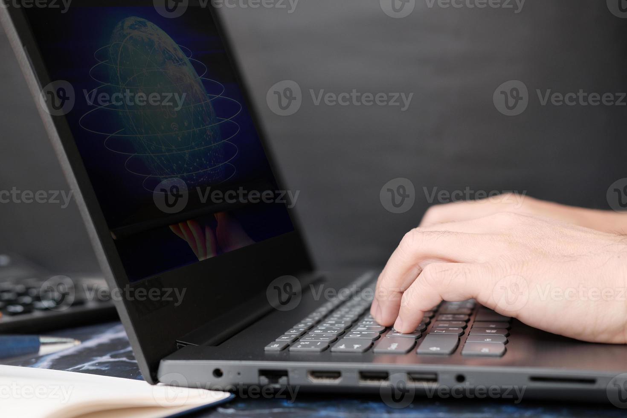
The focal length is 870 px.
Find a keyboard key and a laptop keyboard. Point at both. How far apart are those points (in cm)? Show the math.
Keyboard key: pixel (483, 349), depth ≈ 35.3 cm
Laptop keyboard: pixel (385, 340), depth ≈ 37.5 cm
Gap across the image ≈ 3.8 cm
Depth gap = 37.5 − 35.3 = 2.2 cm
Distance = √(gap across the image² + depth gap²) = √(3.8² + 2.2²) = 4.4 cm
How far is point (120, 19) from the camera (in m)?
0.43
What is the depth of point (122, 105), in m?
0.42
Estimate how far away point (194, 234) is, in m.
0.44
